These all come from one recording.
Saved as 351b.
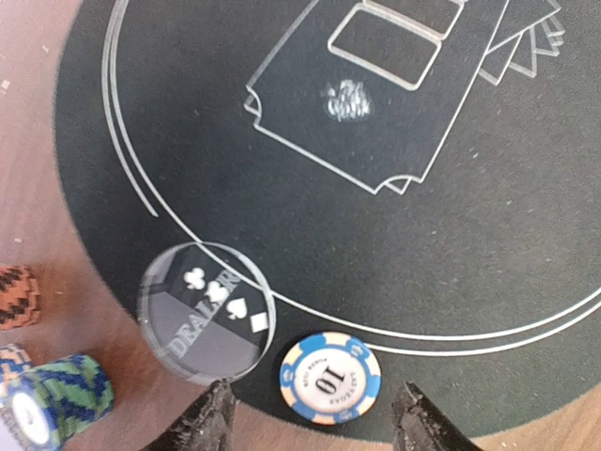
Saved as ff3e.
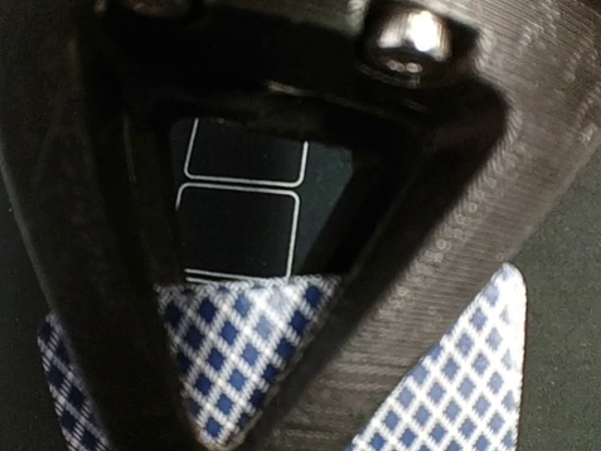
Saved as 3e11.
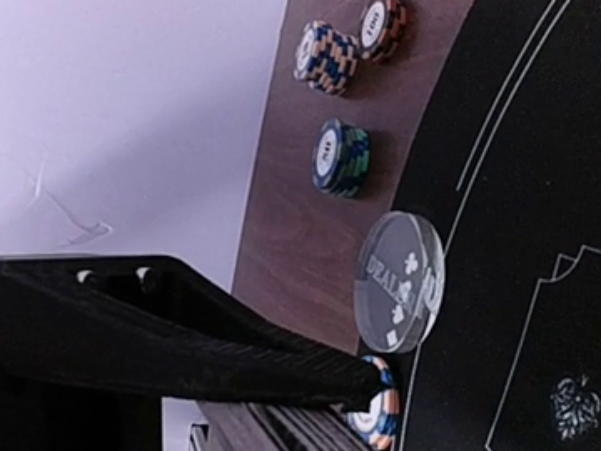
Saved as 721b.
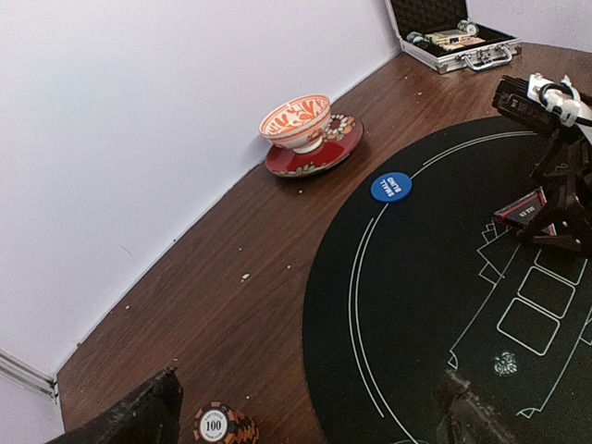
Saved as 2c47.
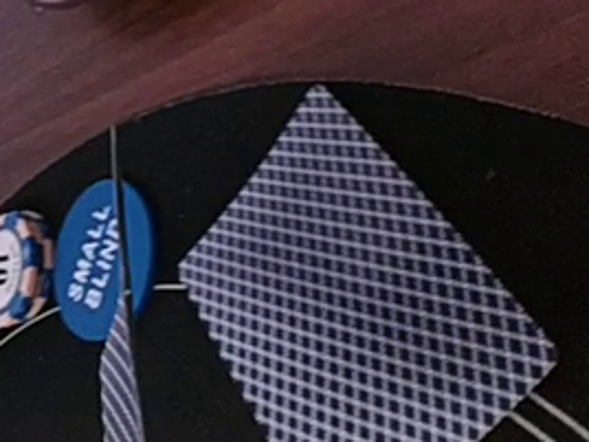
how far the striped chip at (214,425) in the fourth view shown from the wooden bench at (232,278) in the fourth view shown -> 184 mm
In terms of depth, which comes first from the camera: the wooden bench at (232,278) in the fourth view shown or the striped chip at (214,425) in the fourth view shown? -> the striped chip
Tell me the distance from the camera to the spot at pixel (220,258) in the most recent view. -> 185 mm
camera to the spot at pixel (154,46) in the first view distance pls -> 138 mm
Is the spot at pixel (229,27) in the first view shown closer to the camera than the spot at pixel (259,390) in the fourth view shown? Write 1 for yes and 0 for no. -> 1
